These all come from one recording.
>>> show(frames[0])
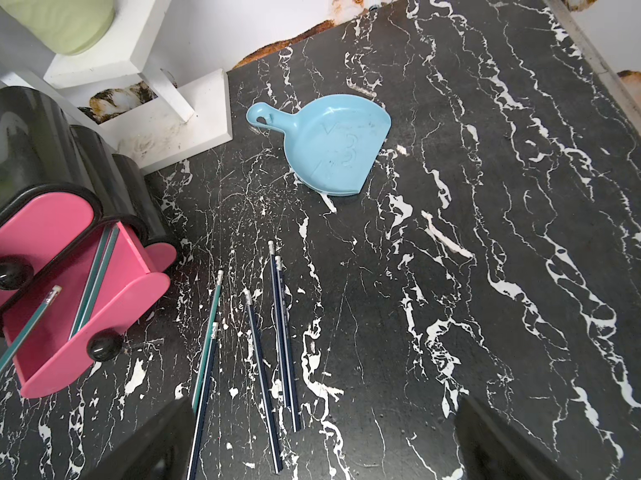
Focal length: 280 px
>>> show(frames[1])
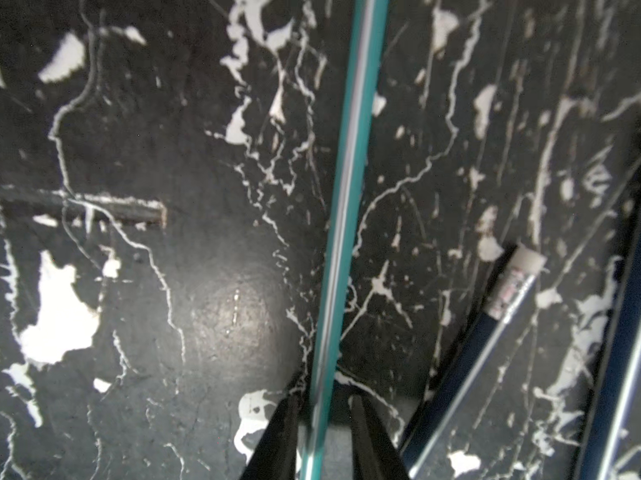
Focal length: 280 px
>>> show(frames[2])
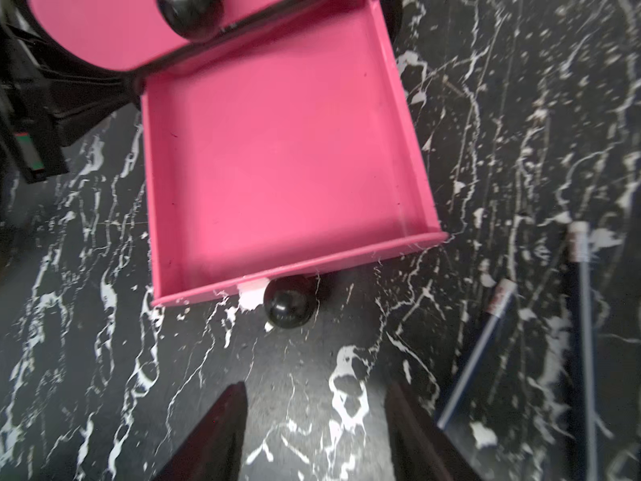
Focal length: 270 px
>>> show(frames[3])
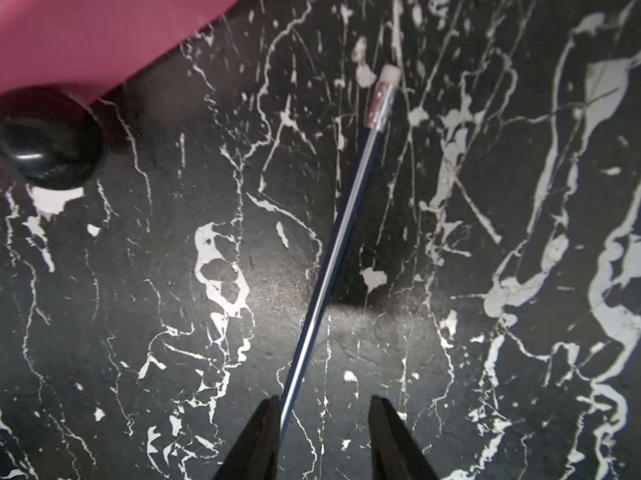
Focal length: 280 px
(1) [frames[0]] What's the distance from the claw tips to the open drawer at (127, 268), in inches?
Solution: about 12.8 inches
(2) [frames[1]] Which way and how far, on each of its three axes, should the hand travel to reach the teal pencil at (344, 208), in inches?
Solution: right by 0.2 inches, then up by 2.5 inches, then forward by 0.4 inches
